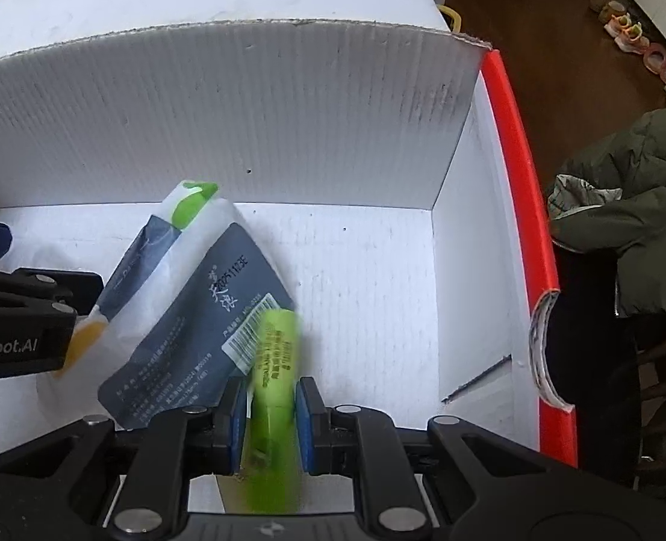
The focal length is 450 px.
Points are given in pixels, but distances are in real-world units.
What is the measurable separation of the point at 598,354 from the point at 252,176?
0.516m

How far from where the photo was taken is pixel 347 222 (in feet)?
0.745

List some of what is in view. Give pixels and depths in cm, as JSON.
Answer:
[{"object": "green highlighter", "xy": [275, 360], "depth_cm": 14.1}, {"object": "red-rimmed white cardboard box", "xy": [509, 168], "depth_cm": 12.4}]

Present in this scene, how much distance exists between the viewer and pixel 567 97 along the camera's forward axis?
1369mm

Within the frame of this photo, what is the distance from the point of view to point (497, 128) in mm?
132

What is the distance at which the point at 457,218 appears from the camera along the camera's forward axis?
0.184 m

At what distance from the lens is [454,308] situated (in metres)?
0.183

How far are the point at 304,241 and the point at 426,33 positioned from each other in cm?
11.8

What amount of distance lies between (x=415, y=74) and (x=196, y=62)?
8.1cm

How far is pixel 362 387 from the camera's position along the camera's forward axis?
0.194m

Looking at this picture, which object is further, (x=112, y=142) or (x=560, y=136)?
(x=560, y=136)

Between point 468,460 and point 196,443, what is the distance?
0.178ft

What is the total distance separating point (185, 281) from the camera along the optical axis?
0.158m

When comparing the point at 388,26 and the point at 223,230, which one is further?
the point at 223,230

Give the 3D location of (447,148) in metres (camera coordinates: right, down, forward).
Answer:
(0.051, -0.053, 0.188)

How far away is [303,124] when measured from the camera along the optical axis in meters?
0.181

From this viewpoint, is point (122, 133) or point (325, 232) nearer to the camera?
point (122, 133)

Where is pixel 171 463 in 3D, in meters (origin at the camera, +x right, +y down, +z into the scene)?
(-0.027, 0.033, 0.068)
